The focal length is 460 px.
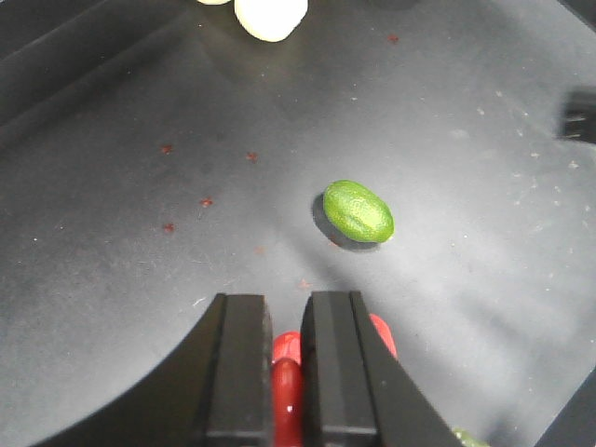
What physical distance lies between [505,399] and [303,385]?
1.475 ft

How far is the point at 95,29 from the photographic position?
0.557 metres

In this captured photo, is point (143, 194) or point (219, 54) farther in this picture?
point (219, 54)

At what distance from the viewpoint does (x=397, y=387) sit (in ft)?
0.263

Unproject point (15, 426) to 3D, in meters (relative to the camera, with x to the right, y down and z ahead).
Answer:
(-0.243, 0.200, 0.412)

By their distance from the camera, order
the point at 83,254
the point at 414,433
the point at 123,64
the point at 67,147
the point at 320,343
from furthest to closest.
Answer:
the point at 123,64 → the point at 67,147 → the point at 83,254 → the point at 320,343 → the point at 414,433

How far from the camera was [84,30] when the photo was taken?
555 millimetres

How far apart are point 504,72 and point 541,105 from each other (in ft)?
0.205

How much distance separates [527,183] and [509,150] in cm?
4.5

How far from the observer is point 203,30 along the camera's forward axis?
22.47 inches

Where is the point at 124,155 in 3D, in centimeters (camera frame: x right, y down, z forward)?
(-17.9, -5.2, 50.7)

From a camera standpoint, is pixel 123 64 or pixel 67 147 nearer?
pixel 67 147

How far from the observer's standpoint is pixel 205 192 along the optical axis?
502 millimetres

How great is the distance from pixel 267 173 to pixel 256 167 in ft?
0.049

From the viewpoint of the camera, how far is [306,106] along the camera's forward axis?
55.0 cm

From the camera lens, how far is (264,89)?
552mm

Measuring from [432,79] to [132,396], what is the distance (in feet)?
1.891

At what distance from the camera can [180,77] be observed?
546 mm

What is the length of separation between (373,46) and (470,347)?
376 millimetres

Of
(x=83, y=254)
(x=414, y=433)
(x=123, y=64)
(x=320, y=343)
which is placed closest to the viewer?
(x=414, y=433)

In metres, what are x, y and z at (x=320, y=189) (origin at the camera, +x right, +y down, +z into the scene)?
(0.039, -0.015, 0.516)

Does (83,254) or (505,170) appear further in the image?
(505,170)

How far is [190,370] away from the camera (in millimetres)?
82
